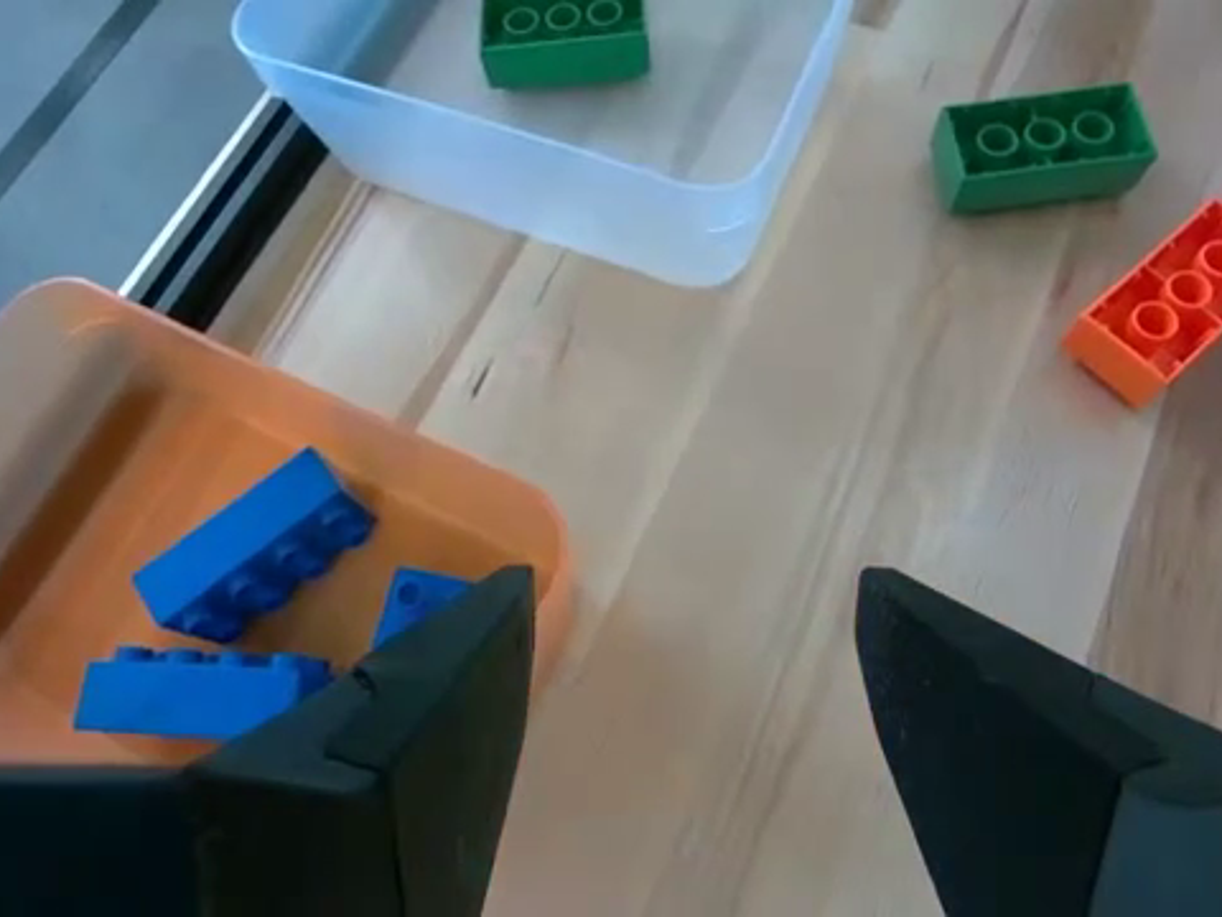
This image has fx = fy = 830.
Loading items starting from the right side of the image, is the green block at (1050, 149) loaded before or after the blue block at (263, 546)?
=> Before.
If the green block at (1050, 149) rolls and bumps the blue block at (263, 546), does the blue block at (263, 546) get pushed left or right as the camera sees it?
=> Left.
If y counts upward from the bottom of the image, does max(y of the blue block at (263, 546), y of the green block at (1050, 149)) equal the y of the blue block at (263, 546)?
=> No.
